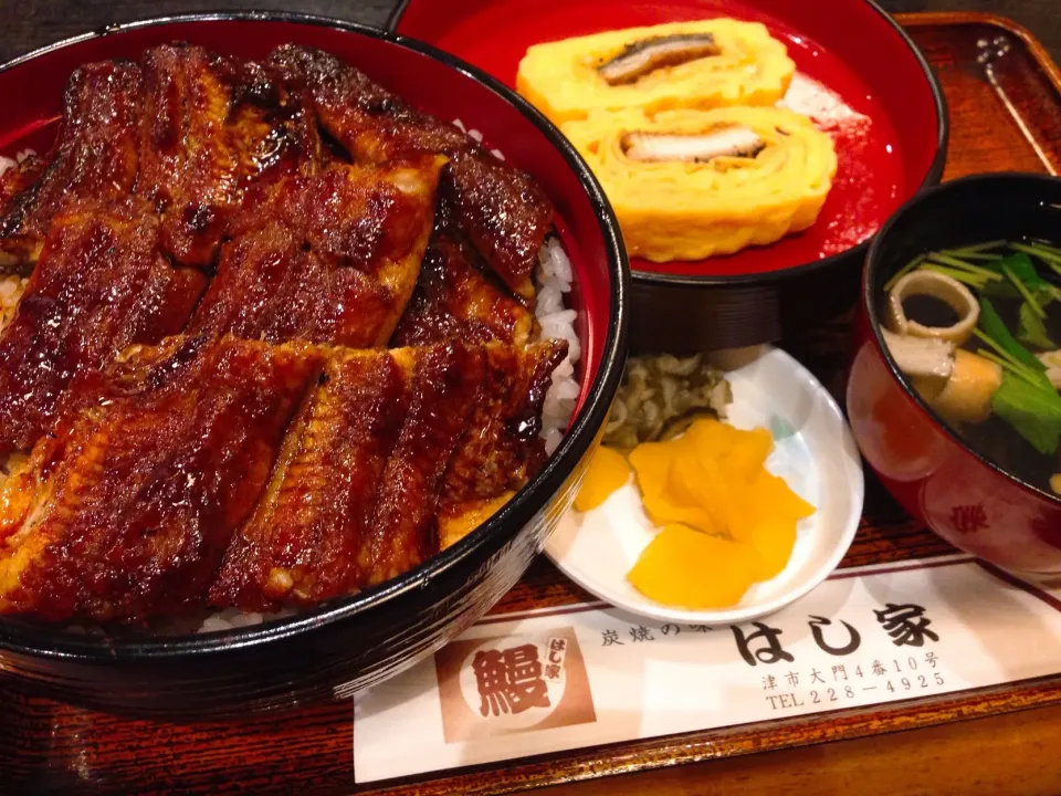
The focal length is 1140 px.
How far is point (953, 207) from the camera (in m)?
0.30
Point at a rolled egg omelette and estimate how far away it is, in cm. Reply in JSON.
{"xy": [655, 70], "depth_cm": 35.9}
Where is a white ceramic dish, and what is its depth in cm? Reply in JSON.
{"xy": [792, 460], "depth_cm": 30.3}
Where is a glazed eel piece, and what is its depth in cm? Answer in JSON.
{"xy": [389, 470], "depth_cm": 21.9}
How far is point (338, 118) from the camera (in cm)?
25.4
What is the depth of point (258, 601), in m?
0.21
